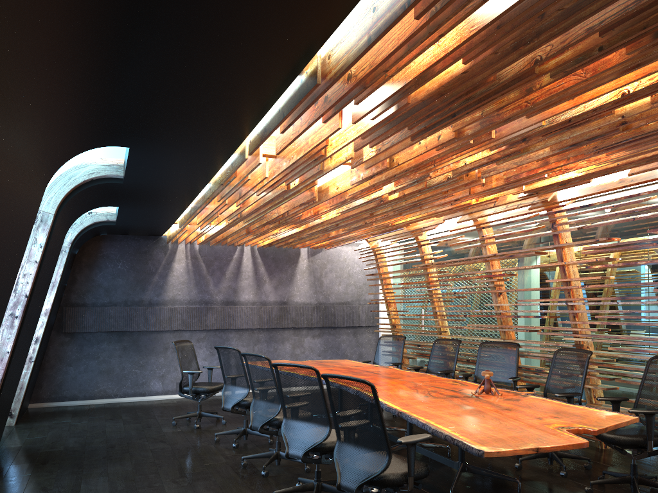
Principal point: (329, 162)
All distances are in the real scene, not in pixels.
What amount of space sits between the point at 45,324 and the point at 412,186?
6176 millimetres

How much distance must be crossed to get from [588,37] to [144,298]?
967 centimetres

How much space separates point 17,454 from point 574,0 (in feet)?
24.0

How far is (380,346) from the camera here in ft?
30.6

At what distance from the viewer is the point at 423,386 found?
19.9ft

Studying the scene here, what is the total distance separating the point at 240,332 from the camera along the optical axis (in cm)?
1118

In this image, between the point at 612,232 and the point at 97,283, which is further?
the point at 97,283

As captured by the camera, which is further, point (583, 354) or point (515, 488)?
point (583, 354)

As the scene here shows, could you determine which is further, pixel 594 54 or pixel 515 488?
pixel 515 488

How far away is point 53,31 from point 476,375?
652cm

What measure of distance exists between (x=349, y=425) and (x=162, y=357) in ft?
25.2

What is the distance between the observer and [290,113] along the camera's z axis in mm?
3885

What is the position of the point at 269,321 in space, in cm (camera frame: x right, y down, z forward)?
(-120, 324, 1142)

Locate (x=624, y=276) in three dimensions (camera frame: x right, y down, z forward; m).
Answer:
(3.69, 1.43, 7.02)

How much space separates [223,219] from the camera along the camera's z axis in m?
8.14

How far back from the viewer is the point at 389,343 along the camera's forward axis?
9.25 m

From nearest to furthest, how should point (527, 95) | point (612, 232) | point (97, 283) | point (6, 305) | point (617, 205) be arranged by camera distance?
point (527, 95)
point (6, 305)
point (617, 205)
point (612, 232)
point (97, 283)

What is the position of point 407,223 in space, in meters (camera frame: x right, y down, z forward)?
(1.20, 0.95, 8.64)

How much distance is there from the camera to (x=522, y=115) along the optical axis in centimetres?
391

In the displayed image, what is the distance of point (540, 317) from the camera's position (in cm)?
679

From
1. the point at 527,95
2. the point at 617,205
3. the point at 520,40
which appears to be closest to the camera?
the point at 520,40

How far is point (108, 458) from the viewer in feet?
20.3

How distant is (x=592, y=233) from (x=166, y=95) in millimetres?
6137
